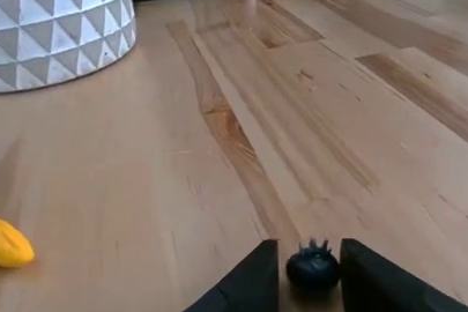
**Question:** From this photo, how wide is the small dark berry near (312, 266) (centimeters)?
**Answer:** 1.4 centimeters

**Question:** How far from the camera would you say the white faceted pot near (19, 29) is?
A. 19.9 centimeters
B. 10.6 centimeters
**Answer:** A.

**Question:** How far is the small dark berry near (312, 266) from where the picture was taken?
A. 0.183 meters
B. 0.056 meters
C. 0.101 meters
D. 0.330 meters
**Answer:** C.

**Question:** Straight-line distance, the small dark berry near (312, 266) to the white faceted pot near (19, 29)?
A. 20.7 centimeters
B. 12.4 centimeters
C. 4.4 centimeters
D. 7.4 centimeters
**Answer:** A.

